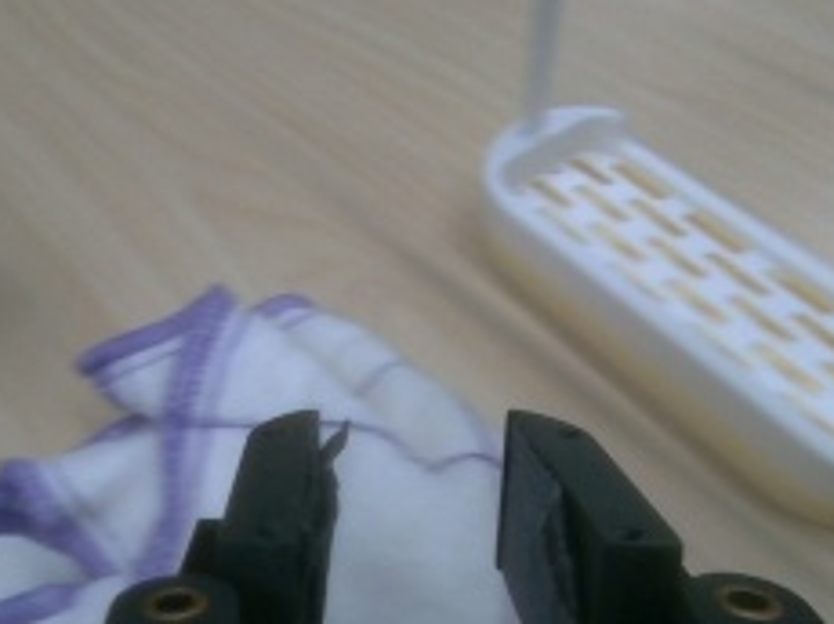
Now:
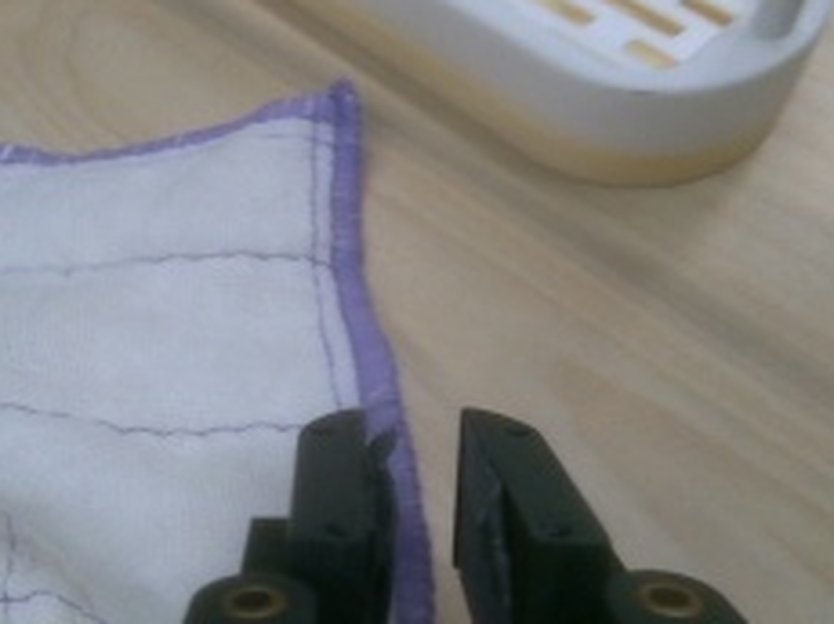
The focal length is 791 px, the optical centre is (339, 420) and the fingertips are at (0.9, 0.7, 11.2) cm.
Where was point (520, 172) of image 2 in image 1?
[752, 501]
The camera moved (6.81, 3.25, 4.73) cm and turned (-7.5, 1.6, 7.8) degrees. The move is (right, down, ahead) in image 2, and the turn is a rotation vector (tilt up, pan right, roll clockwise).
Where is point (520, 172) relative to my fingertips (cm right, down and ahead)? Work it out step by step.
Same point in image 1: (752, 501)
Lens distortion: small
Corrected for the turn = (752, 501) rotated by (7.5, -1.6, -7.8) degrees = (724, 343)
Shift in x = 724 - 520 = 204 px
Pixels from centre = 724 - 339 = 385 px
Depth = (focal length * move right - pixels from centre * move ahead) / shift = (791 * 6.81 - 385 * 4.73) / 204 = (5386.71 - 1821.05) / 204 = 3565.66 / 204 = 17.5 cm
Right of the camera = (x - centre x) * depth / focal length = (520 - 339) * 17.5 / 791 = 4.0 cm
Down from the camera = (y - centre y) * depth / focal length = (172 - 420) * 17.5 / 791 = -5.5 cm
From the fingertips = (right, down, depth) - fingertips = (4.0, -5.5, 17.5) - (0.9, 0.7, 11.2) = (3.1, -6.2, 6.3) cm
Between the fingers? no
